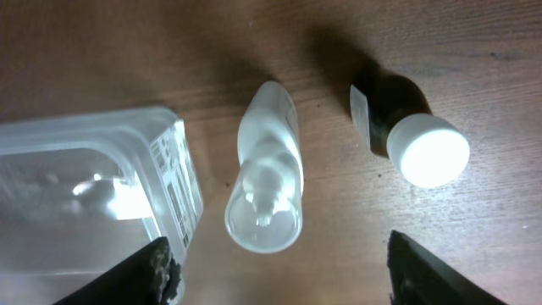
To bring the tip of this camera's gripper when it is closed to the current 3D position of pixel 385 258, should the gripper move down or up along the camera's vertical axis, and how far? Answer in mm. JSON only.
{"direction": "down", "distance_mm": 77}

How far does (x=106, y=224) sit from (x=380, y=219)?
0.29 meters

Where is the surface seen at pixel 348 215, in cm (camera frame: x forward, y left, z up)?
(26.7, -7.8, -6.2)

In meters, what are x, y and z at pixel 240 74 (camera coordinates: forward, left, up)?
(0.221, 0.022, 0.062)

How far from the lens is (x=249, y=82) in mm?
223

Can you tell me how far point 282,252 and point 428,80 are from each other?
213mm

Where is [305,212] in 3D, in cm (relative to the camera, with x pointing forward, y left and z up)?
(27.0, -3.6, -6.0)

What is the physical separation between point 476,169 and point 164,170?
0.26 meters

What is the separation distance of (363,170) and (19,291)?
1.494ft

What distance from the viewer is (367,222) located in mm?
269

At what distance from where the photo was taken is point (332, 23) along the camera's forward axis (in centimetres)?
20.1

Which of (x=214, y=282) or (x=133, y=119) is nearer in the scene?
(x=133, y=119)

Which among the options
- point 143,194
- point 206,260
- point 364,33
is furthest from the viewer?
point 206,260

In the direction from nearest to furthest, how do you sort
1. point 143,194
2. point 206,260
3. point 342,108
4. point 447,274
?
point 447,274 < point 143,194 < point 342,108 < point 206,260

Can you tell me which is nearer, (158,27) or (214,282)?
(158,27)

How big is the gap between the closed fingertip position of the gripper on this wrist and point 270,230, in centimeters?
3.6

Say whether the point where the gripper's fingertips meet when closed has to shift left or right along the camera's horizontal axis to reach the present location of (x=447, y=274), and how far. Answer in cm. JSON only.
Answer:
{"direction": "right", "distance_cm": 4.2}

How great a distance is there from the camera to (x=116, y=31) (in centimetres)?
21.6

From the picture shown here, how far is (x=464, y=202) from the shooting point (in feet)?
0.82

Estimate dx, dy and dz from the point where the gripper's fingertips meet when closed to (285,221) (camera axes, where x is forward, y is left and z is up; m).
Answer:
(0.035, -0.008, 0.002)

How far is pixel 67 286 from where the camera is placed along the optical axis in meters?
0.35

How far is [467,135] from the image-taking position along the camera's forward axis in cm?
22.6

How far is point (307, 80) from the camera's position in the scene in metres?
0.22

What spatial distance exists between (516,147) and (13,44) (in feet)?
1.40

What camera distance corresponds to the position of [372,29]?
200 mm

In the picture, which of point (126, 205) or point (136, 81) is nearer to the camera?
point (136, 81)

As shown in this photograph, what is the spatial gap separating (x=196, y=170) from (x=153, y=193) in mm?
85
